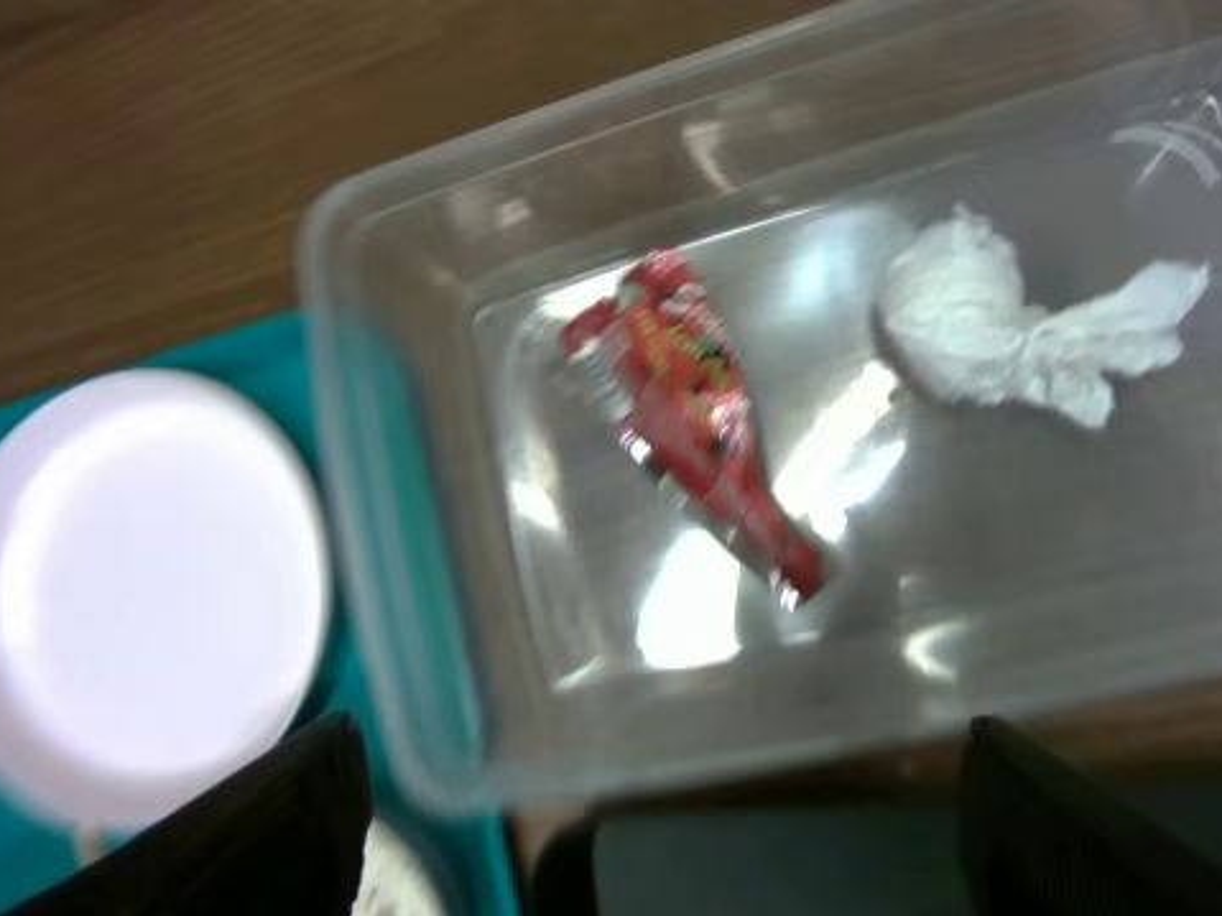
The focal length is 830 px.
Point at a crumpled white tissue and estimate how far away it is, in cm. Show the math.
Pixel: (1024, 325)
Opposite edges: (881, 285), (1176, 358)
Size in pixels = √((1176 − 881)² + (358 − 285)²) = 304 px
Physical size ≈ 9.7 cm
Depth = focal length × physical size / size in pixels = 830 × 9.7 / 304 = 26.5 cm
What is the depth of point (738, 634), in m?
0.311
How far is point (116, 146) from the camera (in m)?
0.402
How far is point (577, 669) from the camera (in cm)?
32.2
